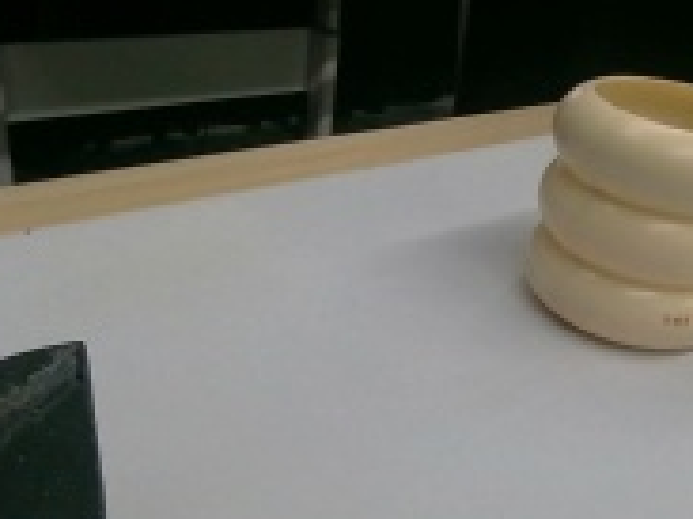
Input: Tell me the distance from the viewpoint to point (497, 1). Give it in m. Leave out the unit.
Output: 1.665
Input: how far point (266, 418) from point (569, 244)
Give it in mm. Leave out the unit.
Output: 150
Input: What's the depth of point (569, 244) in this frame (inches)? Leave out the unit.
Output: 13.8
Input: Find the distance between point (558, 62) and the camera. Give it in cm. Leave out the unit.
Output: 160.6
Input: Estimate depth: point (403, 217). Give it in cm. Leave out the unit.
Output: 45.7
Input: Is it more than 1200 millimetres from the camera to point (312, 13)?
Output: yes
